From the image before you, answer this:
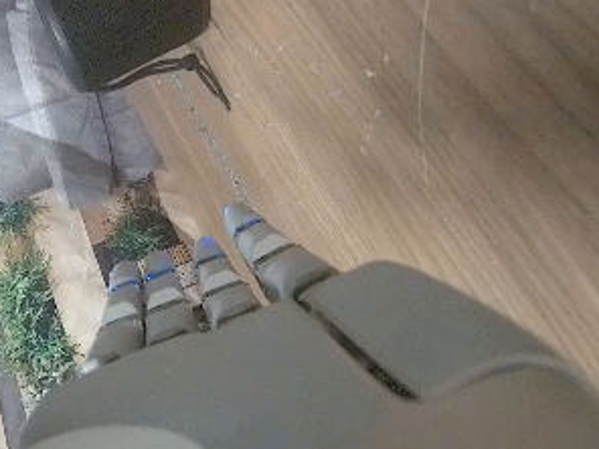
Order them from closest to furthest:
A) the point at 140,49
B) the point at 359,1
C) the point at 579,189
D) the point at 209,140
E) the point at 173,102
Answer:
the point at 579,189 → the point at 359,1 → the point at 140,49 → the point at 209,140 → the point at 173,102

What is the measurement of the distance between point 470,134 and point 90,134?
2.122 feet

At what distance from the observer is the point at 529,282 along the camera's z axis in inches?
7.42

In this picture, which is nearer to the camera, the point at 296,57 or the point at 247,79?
the point at 296,57

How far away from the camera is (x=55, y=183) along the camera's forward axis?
0.612m

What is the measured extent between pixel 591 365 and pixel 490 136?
7.6cm

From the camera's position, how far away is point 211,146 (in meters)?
0.430

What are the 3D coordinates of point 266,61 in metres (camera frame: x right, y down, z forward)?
(-0.021, -0.086, 0.268)

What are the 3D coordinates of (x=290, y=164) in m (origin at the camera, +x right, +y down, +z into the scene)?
(-0.009, -0.035, 0.304)

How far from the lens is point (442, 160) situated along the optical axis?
0.635 ft

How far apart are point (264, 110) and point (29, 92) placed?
57.4 cm

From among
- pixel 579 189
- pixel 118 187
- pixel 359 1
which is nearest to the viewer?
pixel 579 189

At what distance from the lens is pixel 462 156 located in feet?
0.605

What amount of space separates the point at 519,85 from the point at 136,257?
54.6cm

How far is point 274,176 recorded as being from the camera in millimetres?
335

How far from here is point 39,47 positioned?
684 mm

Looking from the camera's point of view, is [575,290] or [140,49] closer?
[575,290]

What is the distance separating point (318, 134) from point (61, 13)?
0.163 m

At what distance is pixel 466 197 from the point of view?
19.2 centimetres

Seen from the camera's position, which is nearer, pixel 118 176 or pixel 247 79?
pixel 247 79

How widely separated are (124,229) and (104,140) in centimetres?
15.8

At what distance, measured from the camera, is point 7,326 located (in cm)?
54.2

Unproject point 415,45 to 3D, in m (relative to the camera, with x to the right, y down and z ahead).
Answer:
(0.037, -0.057, 0.177)
